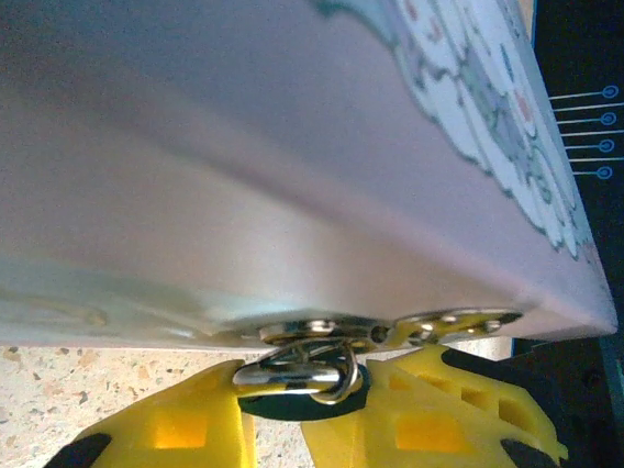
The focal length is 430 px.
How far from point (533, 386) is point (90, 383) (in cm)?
13.0

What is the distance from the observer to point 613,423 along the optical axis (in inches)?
4.98

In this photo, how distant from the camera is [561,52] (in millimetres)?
628

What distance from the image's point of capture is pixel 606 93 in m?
0.595

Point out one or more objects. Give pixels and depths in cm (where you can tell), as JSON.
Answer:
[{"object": "padlock", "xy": [298, 378], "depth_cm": 7.3}, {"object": "tin box", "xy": [221, 190]}]

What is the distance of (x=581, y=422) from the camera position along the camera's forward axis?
131 millimetres

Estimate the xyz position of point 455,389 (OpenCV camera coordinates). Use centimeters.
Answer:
(4.0, 4.4, 12.1)

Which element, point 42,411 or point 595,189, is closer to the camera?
point 42,411

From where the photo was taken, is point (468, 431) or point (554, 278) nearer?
point (468, 431)

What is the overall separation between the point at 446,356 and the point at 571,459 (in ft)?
0.141

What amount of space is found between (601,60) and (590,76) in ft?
0.073

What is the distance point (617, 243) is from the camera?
23.00 inches

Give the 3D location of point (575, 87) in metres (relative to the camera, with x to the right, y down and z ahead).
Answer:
(0.376, -0.210, 0.617)

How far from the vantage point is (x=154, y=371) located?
140 mm

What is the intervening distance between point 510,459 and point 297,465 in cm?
17.5

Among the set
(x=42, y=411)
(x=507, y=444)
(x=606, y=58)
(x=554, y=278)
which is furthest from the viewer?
(x=606, y=58)

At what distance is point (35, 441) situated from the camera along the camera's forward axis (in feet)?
0.366

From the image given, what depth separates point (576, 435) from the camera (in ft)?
0.413
